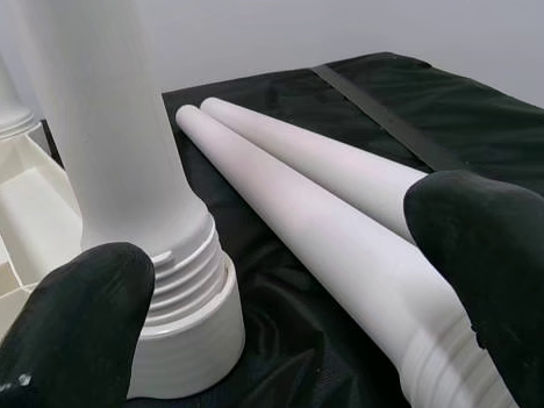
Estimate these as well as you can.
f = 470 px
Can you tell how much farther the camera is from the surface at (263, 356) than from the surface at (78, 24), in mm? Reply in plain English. Just about 73 millimetres.
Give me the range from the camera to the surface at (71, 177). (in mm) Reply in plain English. It's 148 millimetres away.
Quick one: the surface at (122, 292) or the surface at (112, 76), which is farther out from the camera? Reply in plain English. The farther one is the surface at (112, 76).
